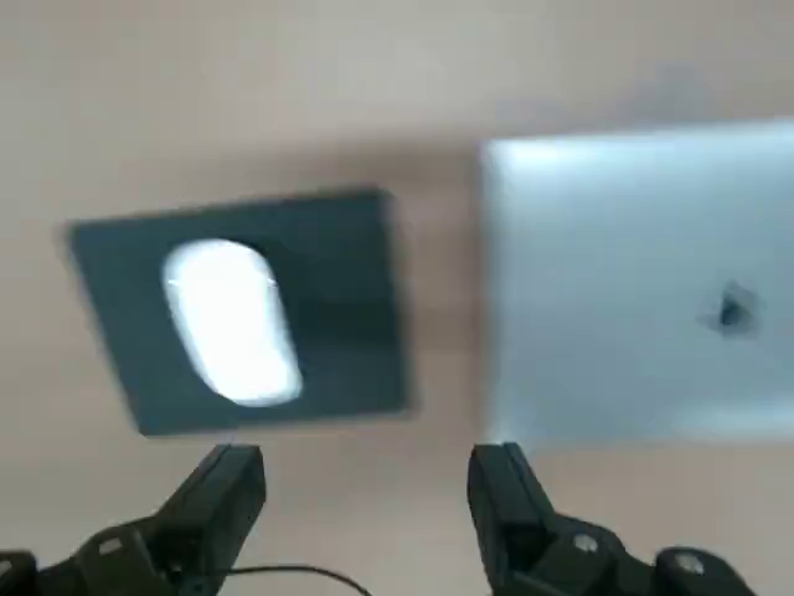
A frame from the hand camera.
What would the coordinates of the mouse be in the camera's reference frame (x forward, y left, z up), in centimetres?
[29.9, 10.3, -1.0]
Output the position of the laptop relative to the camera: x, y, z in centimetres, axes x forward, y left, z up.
[29.7, -14.4, 1.8]
